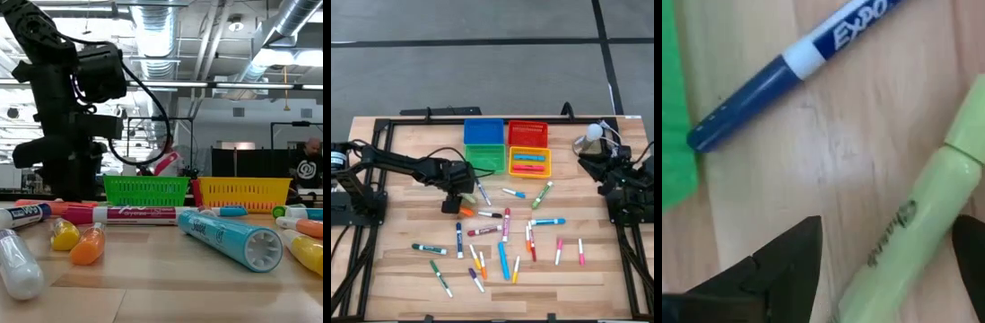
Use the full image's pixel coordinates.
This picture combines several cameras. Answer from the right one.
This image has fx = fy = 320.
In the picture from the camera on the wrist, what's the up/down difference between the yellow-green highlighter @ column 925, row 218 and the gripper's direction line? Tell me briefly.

Just 1 cm up.

